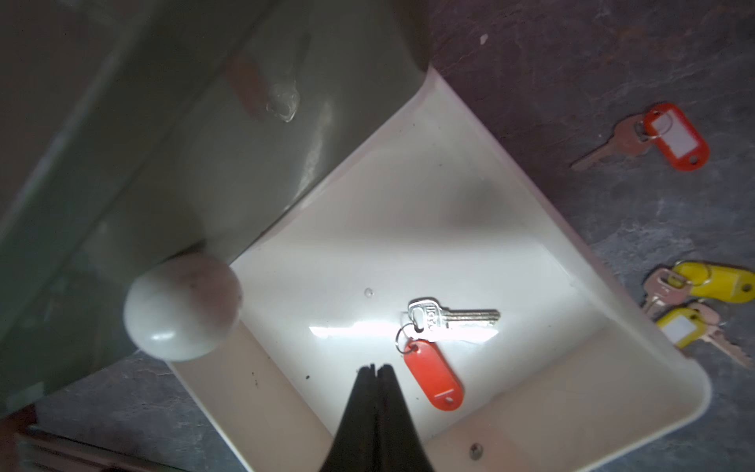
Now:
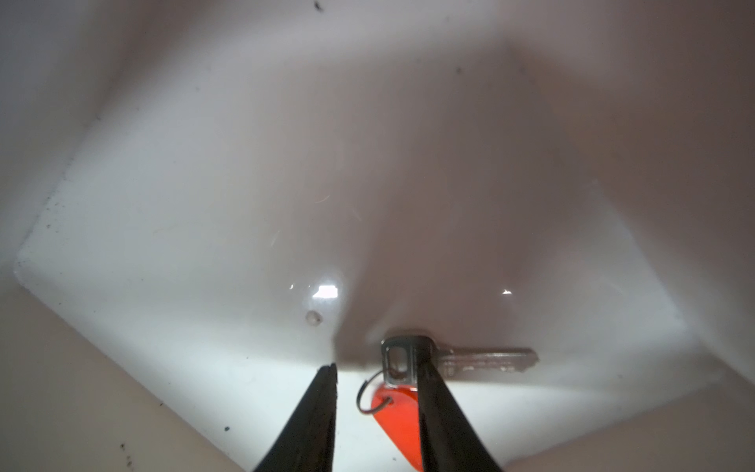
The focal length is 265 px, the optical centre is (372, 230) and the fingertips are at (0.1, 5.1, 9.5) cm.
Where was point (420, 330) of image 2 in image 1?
[430, 299]
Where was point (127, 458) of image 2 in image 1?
[255, 381]
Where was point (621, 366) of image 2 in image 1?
[549, 320]
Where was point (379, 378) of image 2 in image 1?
[408, 328]
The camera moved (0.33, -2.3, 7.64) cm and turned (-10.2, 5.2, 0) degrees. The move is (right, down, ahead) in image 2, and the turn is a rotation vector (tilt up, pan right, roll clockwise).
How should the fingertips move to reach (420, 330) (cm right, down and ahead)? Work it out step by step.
In image 1: (430, 299)
Lens distortion: small
Corrected for the turn = (430, 299) rotated by (10.2, -5.2, 0) degrees = (404, 250)
Parallax in y = 250 − 330 = -80 px
Pixels from centre = 250 − 230 = 20 px
Depth = (focal length × move down − pixels from centre × move ahead) / parallax = (265 × (-2.3) − 20 × 7.64) / (-80) = (-609.5 − 152.8) / (-80) = -762.3 / (-80) = 9.5 cm
Right of the camera ≈ 1.7 cm
Down from the camera ≈ 3.3 cm
Offset = (right, down, depth) − fingertips = (1.7, 3.3, 9.5) − (0.1, 5.1, 9.5) = (1.6, -1.8, 0.0) cm
Would the fingertips close on that exact spot? maybe
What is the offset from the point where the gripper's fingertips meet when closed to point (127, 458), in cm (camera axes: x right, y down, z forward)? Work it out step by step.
In image 1: (255, 381)
Lens distortion: small
Corrected for the turn = (255, 381) rotated by (10.2, -5.2, 0) degrees = (236, 329)
Parallax in y = 329 − 458 = -129 px
Pixels from centre = 329 − 230 = 99 px
Depth = (focal length × move down − pixels from centre × move ahead) / parallax = (265 × (-2.3) − 99 × 7.64) / (-129) = (-609.5 − 756.36) / (-129) = -1365.86 / (-129) = 10.6 cm
Right of the camera ≈ -9.8 cm
Down from the camera ≈ 8.5 cm
Offset = (right, down, depth) − fingertips = (-9.8, 8.5, 10.6) − (0.1, 5.1, 9.5) = (-9.9, 3.4, 1.1) cm
Would the fingertips close on that exact spot? no
